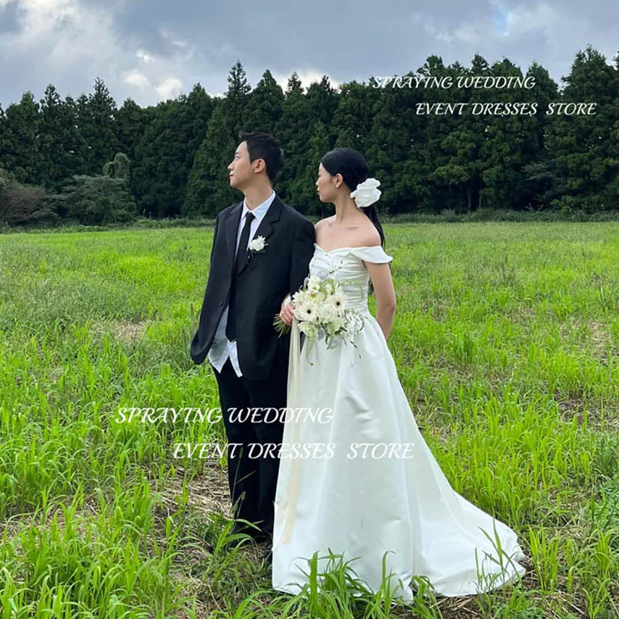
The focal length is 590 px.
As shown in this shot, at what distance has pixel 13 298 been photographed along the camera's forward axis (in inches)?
310

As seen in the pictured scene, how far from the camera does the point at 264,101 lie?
136 feet

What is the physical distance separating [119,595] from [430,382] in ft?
10.3

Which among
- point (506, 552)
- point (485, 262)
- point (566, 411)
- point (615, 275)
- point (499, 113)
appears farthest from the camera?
point (499, 113)

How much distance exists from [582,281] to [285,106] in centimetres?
3555

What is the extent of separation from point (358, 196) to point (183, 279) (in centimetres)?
795

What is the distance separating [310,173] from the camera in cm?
3628

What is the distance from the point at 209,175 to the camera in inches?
1621

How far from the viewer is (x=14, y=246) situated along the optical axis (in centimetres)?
1675

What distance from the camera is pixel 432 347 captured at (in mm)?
5917

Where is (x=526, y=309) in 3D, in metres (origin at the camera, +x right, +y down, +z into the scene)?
(2.89, -0.01, 7.81)

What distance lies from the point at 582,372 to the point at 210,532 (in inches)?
135

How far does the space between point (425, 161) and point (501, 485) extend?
3769 centimetres

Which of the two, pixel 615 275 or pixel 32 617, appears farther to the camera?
pixel 615 275

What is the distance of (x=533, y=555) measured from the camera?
8.46 feet

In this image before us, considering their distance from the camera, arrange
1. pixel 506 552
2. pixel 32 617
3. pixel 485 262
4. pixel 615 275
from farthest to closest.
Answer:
pixel 485 262 → pixel 615 275 → pixel 506 552 → pixel 32 617

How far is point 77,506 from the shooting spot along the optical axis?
9.95 ft

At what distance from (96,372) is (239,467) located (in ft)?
7.38

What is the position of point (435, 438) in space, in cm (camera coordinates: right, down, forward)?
(78, 80, 368)

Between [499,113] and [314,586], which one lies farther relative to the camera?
[499,113]

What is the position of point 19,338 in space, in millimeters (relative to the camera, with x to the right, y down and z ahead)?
(-2853, 280, 5924)

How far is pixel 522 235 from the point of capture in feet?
66.0
